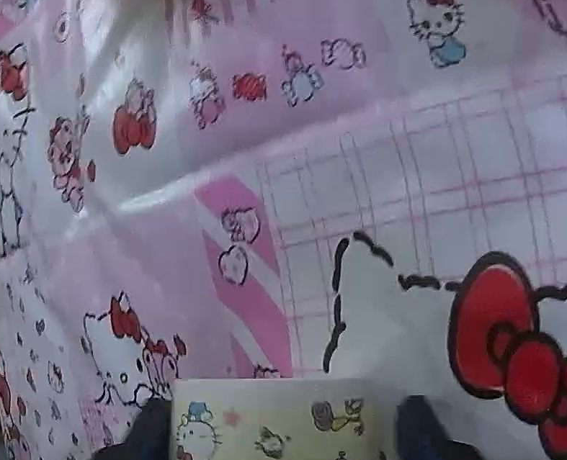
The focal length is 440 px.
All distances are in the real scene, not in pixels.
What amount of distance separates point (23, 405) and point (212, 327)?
18.8 centimetres

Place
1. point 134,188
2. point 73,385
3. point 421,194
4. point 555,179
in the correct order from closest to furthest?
point 555,179
point 421,194
point 134,188
point 73,385

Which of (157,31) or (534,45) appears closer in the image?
(534,45)

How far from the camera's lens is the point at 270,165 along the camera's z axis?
0.465 feet

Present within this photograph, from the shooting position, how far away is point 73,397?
0.211m

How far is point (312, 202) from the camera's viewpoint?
135mm

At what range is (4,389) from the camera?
0.258 m

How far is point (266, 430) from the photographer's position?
3.60 inches

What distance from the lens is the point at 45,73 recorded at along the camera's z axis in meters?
0.214

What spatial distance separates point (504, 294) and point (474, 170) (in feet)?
0.106

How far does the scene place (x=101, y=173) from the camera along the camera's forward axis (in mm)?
188

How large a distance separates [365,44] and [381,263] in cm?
6.4

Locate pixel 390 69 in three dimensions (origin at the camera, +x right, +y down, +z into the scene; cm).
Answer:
(3.0, -4.6, 11.8)

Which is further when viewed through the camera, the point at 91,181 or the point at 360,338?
the point at 91,181

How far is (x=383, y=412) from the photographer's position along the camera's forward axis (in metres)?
0.117

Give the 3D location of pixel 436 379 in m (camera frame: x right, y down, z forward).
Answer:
(0.041, 0.039, 0.110)

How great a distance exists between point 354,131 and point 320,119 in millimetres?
11

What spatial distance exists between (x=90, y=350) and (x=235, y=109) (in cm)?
13.9

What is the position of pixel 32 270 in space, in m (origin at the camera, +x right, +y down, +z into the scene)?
(-0.144, 0.019, 0.225)

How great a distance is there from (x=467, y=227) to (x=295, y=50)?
75 mm

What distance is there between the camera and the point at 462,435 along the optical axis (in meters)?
0.104

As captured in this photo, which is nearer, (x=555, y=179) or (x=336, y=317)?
(x=555, y=179)

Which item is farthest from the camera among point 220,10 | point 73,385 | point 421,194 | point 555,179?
point 73,385
